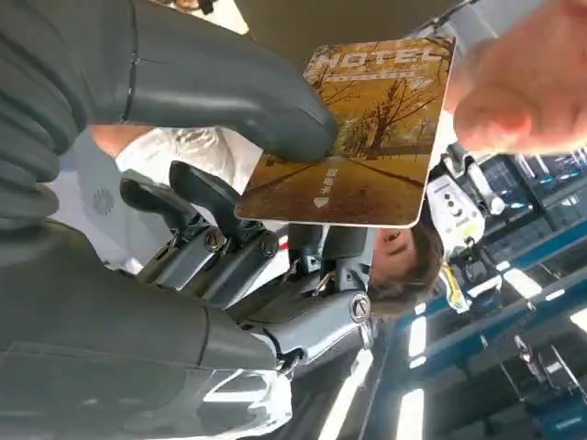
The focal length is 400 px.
1. is the point at (x=317, y=18) closer than 0.2 metres to the camera
A) No
B) Yes
A
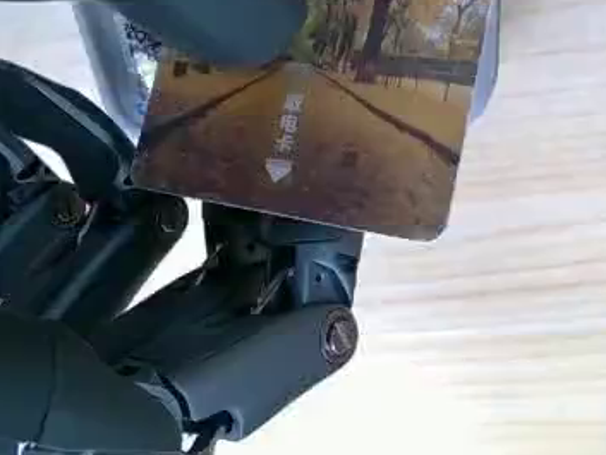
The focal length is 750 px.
2. is the point at (x=503, y=212) closer than 0.4 metres to the camera
A) No
B) Yes
B
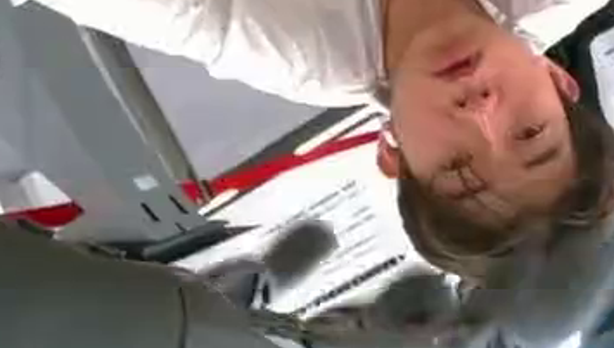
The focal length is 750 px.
3. is the point at (x=153, y=198) closer than 0.6 metres to the camera
A) No
B) Yes
A
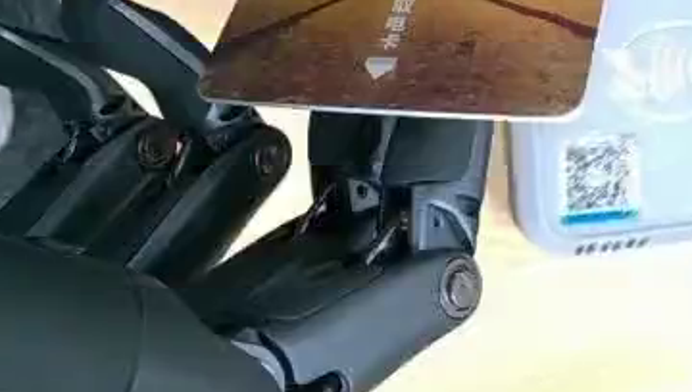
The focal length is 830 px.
4. is the card reader @ (x=679, y=25) closer than 0.1 metres to the camera
A) No
B) Yes
A
